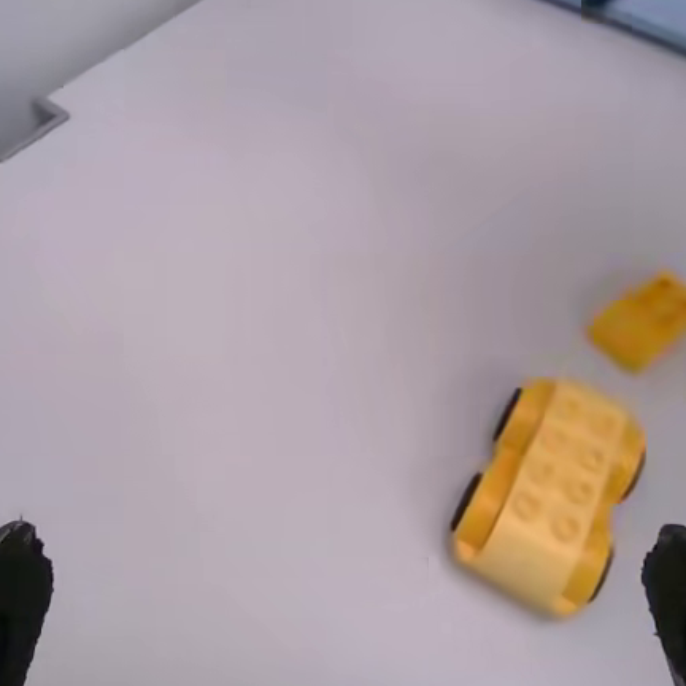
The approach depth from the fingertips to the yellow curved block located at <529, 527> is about 10.7 cm.
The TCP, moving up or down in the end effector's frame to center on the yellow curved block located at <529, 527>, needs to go 9.5 cm down.
